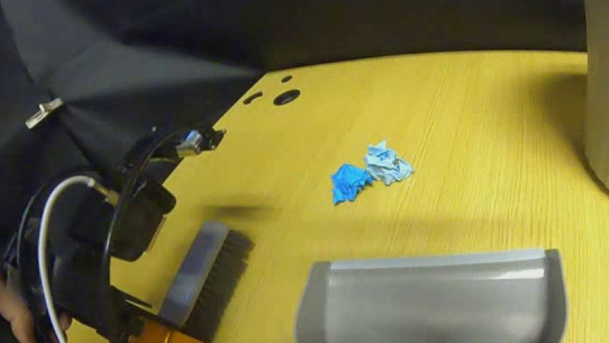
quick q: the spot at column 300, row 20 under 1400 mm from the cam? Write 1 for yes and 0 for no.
1

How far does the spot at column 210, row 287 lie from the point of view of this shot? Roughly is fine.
It's about 356 mm away.

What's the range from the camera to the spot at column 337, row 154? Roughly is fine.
Somewhere near 456 mm.

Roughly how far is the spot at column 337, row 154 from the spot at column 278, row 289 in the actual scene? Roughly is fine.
They're about 212 mm apart.

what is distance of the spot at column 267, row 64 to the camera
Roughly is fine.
That's 735 mm.

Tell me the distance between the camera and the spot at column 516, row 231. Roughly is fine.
I'd say 266 mm.

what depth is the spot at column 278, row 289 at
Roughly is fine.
Close to 321 mm.

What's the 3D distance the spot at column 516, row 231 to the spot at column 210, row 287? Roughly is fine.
Close to 309 mm.

